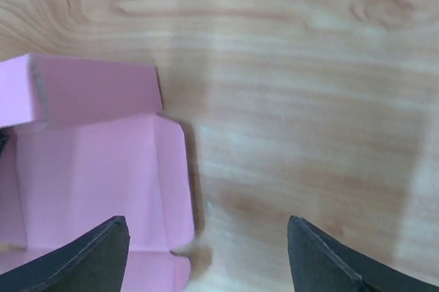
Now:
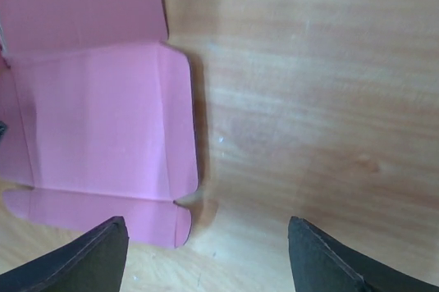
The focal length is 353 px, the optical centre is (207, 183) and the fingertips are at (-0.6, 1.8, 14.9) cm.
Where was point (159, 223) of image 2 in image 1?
[154, 272]
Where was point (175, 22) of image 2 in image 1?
[170, 105]
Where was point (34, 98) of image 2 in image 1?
[31, 168]
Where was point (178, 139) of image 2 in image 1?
[174, 192]
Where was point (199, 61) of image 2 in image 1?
[192, 137]
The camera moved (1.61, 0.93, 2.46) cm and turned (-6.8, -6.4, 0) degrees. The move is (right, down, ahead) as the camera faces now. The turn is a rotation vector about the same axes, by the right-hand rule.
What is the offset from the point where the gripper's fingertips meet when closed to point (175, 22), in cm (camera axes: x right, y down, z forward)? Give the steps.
Same point in image 1: (170, 105)
Lens distortion: small
With the camera's turn undone = (170, 105) rotated by (6.8, 6.4, 0) degrees = (209, 60)
Parallax in y = 60 − 22 = 38 px
Pixels from centre = 60 − 183 = -123 px
Depth = (focal length × move down − pixels from centre × move ahead) ÷ parallax = (353 × 0.93 − (-123) × 2.46) ÷ 38 = (328.29 − (-302.58)) ÷ 38 = 630.87 ÷ 38 = 16.6 cm
Right of the camera = (x − centre x) × depth ÷ focal length = (175 − 207) × 16.6 ÷ 353 = -1.5 cm
Down from the camera = (y − centre y) × depth ÷ focal length = (22 − 183) × 16.6 ÷ 353 = -7.6 cm
From the fingertips = (right, down, depth) − fingertips = (-1.5, -7.6, 16.6) − (-0.6, 1.8, 14.9) = (-0.9, -9.4, 1.7) cm
Between the fingers? no
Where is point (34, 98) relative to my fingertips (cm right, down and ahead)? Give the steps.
Same point in image 1: (31, 168)
Lens distortion: small
With the camera's turn undone = (31, 168) rotated by (6.8, 6.4, 0) degrees = (76, 127)
Parallax in x = 76 − 34 = 42 px
Pixels from centre = 76 − 207 = -131 px
Depth = (focal length × move right − pixels from centre × move ahead) ÷ parallax = (353 × 1.61 − (-131) × 2.46) ÷ 42 = (568.33 − (-322.26)) ÷ 42 = 890.59 ÷ 42 = 21.2 cm
Right of the camera = (x − centre x) × depth ÷ focal length = (34 − 207) × 21.2 ÷ 353 = -10.4 cm
Down from the camera = (y − centre y) × depth ÷ focal length = (98 − 183) × 21.2 ÷ 353 = -5.1 cm
From the fingertips = (right, down, depth) − fingertips = (-10.4, -5.1, 21.2) − (-0.6, 1.8, 14.9) = (-9.8, -6.9, 6.3) cm
Between the fingers? no
